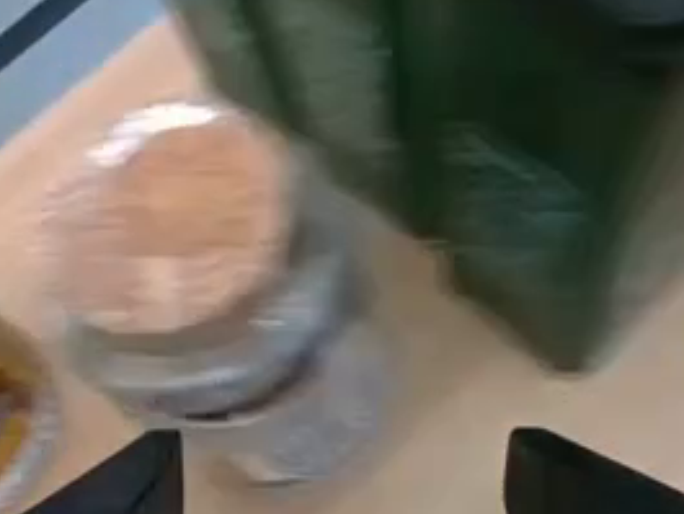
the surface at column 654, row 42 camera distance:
6.8cm
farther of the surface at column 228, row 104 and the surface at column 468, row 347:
the surface at column 228, row 104
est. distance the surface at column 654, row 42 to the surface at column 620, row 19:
0.3cm
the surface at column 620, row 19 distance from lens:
6.8cm
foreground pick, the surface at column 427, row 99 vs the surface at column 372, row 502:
the surface at column 427, row 99
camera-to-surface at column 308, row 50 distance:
12.3cm
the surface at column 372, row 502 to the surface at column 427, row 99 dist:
6.6cm
